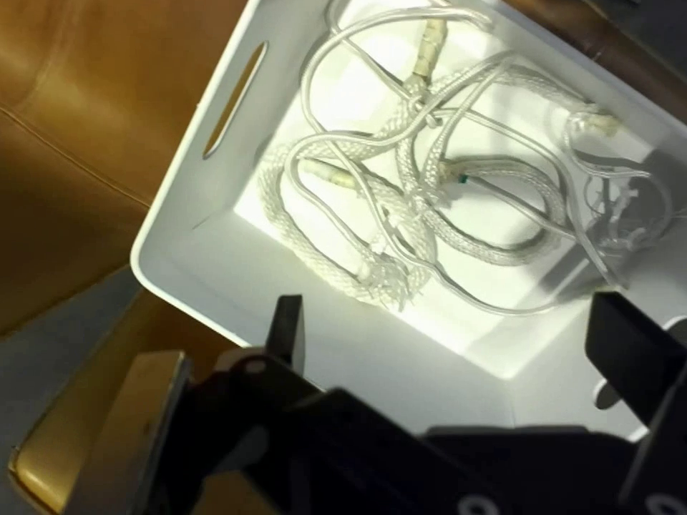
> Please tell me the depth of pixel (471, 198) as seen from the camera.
0.48 m from the camera.
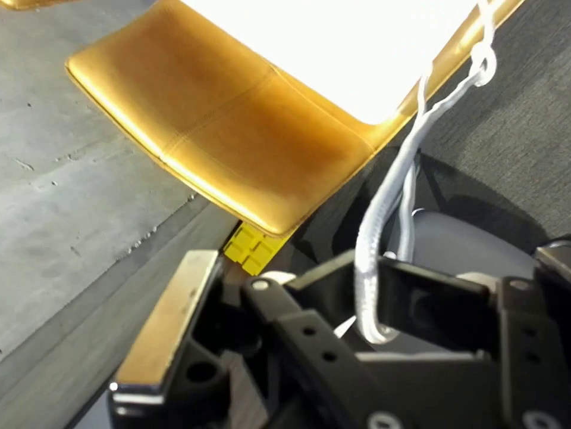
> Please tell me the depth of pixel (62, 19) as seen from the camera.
0.79 m from the camera.
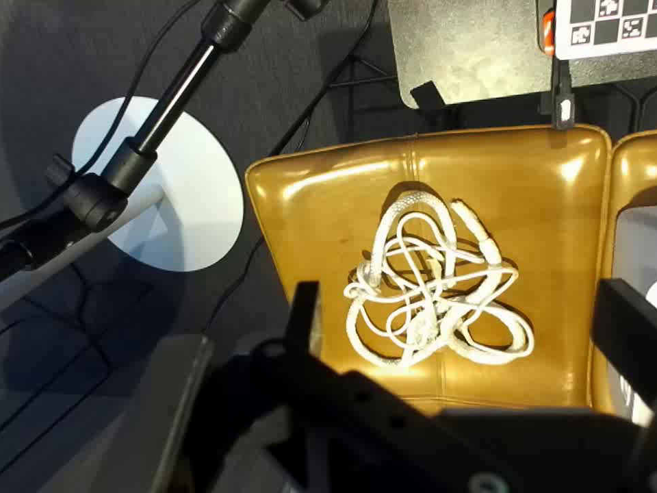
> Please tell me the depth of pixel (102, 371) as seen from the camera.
2.24 m from the camera.
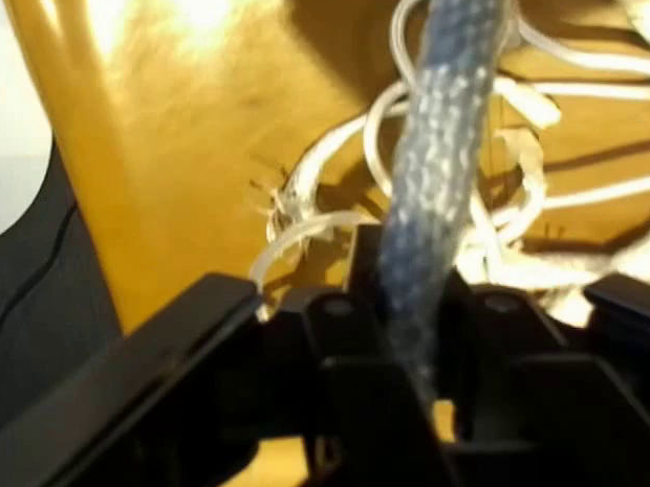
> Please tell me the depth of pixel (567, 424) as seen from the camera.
0.10 m from the camera.
